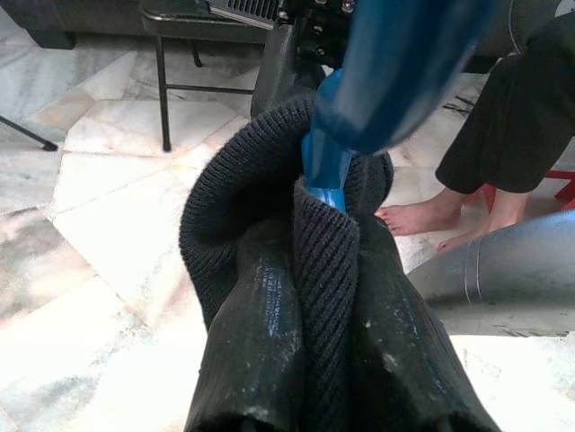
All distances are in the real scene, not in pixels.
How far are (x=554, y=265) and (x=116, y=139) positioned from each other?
108.4 centimetres

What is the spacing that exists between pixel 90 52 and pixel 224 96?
1.736 ft

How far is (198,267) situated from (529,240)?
264mm

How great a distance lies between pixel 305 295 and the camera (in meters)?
0.062

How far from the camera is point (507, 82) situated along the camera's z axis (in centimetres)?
60.7

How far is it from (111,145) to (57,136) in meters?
0.170

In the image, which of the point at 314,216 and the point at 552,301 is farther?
the point at 552,301

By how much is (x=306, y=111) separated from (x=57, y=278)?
0.928 m

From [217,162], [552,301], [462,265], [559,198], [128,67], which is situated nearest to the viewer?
[217,162]

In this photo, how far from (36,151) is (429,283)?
1109 mm

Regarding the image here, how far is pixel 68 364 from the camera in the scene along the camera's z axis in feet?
2.372

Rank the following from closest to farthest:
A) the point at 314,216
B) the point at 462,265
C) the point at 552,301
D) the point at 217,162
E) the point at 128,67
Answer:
the point at 314,216, the point at 217,162, the point at 552,301, the point at 462,265, the point at 128,67

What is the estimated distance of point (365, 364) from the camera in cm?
5.5

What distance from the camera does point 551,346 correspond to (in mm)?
802

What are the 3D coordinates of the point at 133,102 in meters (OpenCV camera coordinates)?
(-0.486, -0.368, 1.133)

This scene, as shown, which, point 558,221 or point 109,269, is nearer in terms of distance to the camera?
point 558,221

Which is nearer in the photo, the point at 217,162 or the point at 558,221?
the point at 217,162

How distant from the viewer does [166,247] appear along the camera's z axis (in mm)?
876

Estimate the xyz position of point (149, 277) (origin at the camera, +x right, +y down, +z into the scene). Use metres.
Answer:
(-0.318, 0.136, 0.832)

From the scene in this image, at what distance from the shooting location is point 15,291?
2.625ft

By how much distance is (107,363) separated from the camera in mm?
729

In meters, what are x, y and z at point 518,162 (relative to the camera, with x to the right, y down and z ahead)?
(0.424, -0.103, 0.653)

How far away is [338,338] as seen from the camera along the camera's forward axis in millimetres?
60
